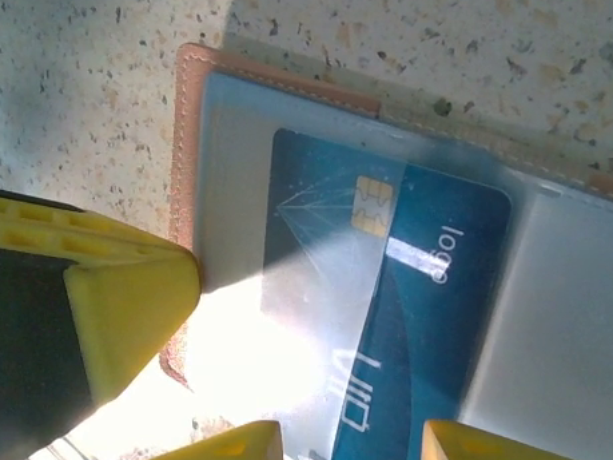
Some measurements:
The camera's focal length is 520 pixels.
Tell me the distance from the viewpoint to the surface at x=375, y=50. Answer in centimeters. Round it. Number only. 11
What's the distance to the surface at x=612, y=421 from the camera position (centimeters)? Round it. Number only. 9
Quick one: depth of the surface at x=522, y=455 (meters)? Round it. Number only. 0.07
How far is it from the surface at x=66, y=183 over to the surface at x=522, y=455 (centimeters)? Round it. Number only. 18
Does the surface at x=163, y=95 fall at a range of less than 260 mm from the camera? yes
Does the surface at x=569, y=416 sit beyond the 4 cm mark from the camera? yes
